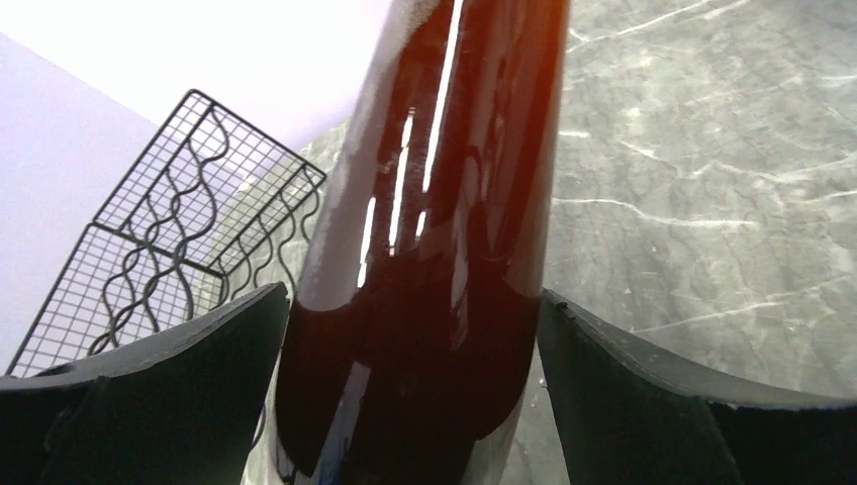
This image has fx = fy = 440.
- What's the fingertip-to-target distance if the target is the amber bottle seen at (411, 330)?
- 5.0 cm
